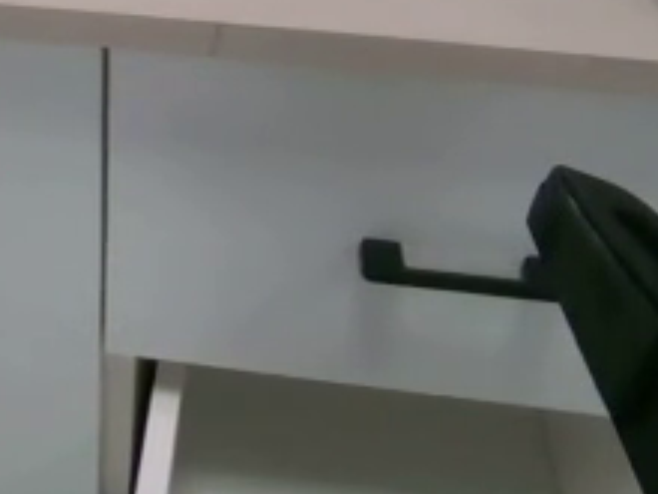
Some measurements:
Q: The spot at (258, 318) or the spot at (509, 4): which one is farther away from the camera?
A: spot at (258, 318)
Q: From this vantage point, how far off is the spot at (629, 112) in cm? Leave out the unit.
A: 46.9
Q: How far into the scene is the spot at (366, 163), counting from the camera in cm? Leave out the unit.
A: 48.2
